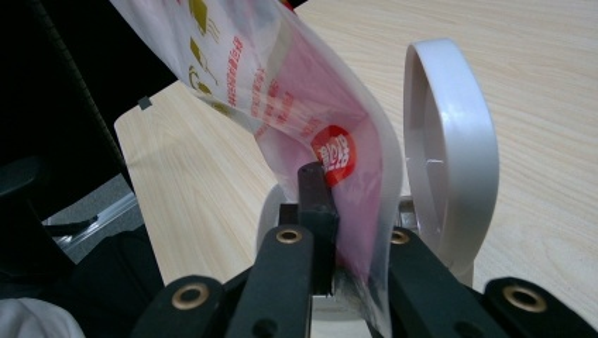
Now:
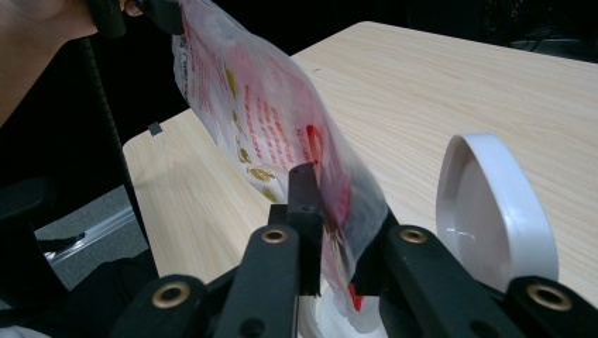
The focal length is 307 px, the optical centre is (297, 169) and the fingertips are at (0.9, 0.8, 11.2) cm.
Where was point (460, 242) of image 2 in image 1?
[429, 171]
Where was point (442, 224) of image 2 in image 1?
[412, 157]
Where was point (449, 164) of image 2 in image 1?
[410, 86]
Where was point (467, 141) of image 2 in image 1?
[417, 50]
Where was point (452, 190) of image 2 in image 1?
[418, 121]
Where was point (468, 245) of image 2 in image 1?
[436, 174]
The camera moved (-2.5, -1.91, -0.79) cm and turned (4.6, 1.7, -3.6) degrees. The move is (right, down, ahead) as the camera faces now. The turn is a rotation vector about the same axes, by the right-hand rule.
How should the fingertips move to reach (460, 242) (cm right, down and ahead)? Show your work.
Same point in image 1: (429, 171)
Lens distortion: small
Without the rotation = (429, 171) rotated by (-4.6, -1.7, 3.6) degrees = (418, 203)
Parallax in x = 418 - 460 = -42 px
Pixels from centre = 418 - 297 = 121 px
Depth = (focal length * move right - pixels from centre * move ahead) / parallax = (307 * (-2.5) - 121 * (-0.79)) / (-42) = (-767.5 - (-95.59)) / (-42) = -671.91 / (-42) = 16.0 cm
Right of the camera = (x - centre x) * depth / focal length = (460 - 297) * 16.0 / 307 = 8.5 cm
Down from the camera = (y - centre y) * depth / focal length = (242 - 169) * 16.0 / 307 = 3.8 cm
Offset = (right, down, depth) - fingertips = (8.5, 3.8, 16.0) - (0.9, 0.8, 11.2) = (7.6, 3.0, 4.8) cm
If I closed now, would that point be between the fingertips? no
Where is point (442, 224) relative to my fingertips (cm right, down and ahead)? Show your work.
Same point in image 1: (412, 157)
Lens distortion: small
Without the rotation = (412, 157) rotated by (-4.6, -1.7, 3.6) degrees = (402, 189)
Parallax in x = 402 - 442 = -40 px
Pixels from centre = 402 - 297 = 105 px
Depth = (focal length * move right - pixels from centre * move ahead) / parallax = (307 * (-2.5) - 105 * (-0.79)) / (-40) = (-767.5 - (-82.95)) / (-40) = -684.55 / (-40) = 17.1 cm
Right of the camera = (x - centre x) * depth / focal length = (442 - 297) * 17.1 / 307 = 8.1 cm
Down from the camera = (y - centre y) * depth / focal length = (224 - 169) * 17.1 / 307 = 3.1 cm
Offset = (right, down, depth) - fingertips = (8.1, 3.1, 17.1) - (0.9, 0.8, 11.2) = (7.2, 2.3, 5.9) cm
If I closed now, would that point be between the fingertips? no
